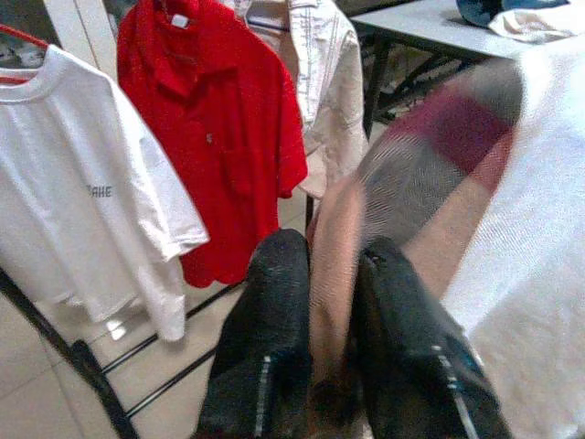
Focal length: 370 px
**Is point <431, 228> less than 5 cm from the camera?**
No.

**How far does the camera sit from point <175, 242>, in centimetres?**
Point <175, 242> sits about 55.6 cm away.

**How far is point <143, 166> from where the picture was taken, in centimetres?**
Looks like 50.1 cm.

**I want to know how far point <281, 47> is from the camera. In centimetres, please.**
About 68.5 cm from the camera.

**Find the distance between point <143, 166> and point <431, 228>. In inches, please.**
I get 18.6 in.

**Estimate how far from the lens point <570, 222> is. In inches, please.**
It's 4.3 in away.

